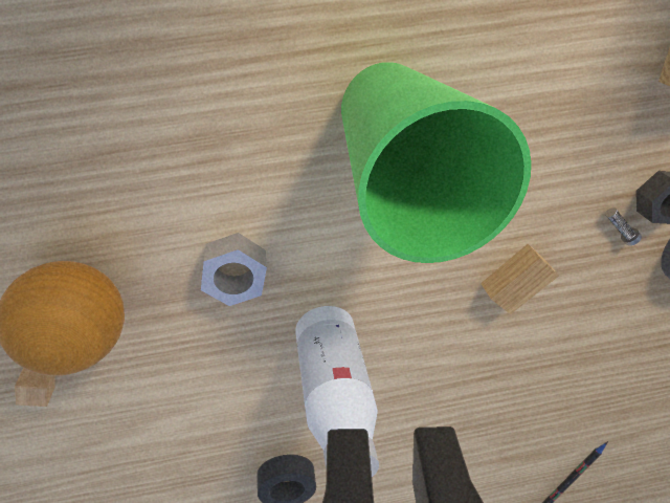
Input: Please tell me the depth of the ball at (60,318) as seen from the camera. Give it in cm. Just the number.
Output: 26.4
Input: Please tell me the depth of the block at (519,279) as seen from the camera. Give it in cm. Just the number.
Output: 35.3
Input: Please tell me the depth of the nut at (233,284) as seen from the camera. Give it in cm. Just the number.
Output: 32.9
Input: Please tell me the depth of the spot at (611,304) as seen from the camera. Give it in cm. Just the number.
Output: 40.9
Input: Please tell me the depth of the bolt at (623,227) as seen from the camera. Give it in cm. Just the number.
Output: 35.2
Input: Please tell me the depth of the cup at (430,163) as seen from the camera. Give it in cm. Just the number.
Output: 26.8
